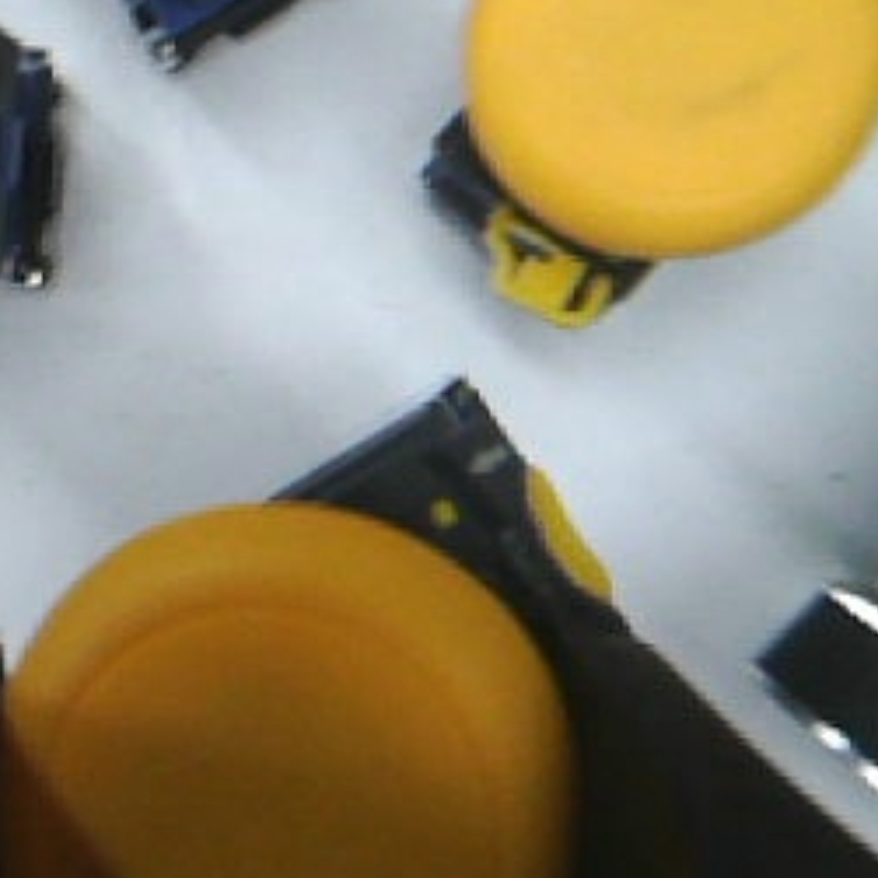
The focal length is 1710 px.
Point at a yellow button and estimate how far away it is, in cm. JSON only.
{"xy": [288, 753], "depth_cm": 10.5}
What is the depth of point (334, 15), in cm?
22.8
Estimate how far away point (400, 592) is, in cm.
10.7
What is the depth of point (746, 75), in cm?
15.1
